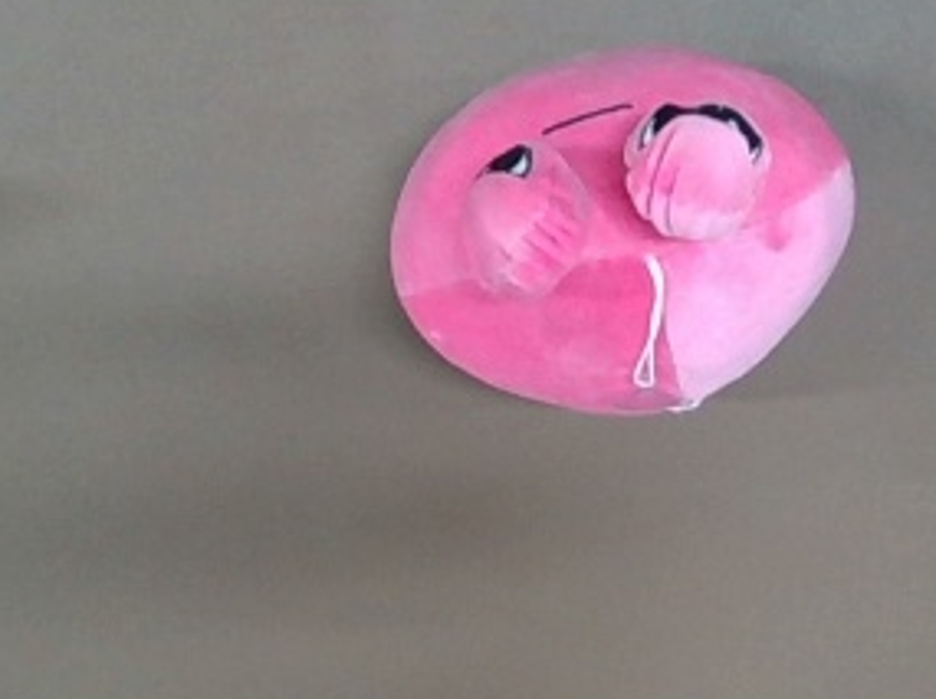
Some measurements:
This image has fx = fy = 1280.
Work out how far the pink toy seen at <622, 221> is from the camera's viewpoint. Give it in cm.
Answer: 44.8 centimetres
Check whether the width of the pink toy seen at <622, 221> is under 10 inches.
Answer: Yes
